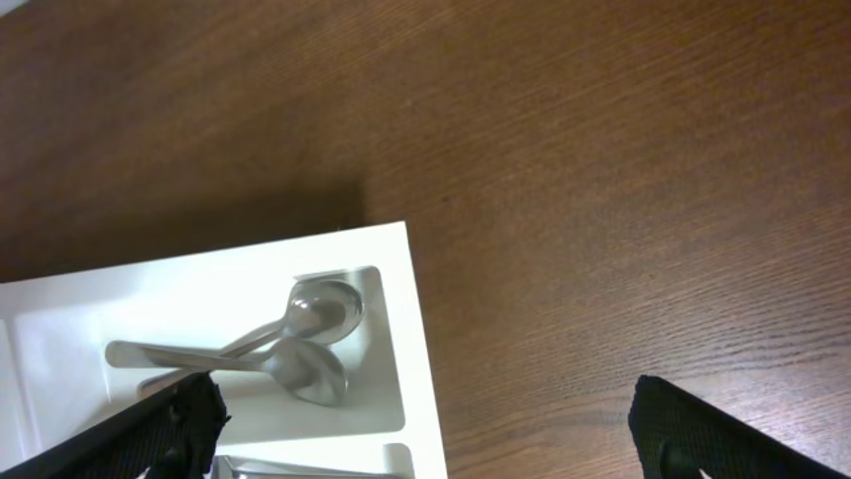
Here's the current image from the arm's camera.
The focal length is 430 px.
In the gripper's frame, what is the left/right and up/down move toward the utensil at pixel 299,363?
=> left: 0.079 metres, then down: 0.118 metres
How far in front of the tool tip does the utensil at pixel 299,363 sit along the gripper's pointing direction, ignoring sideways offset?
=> 0.146 metres
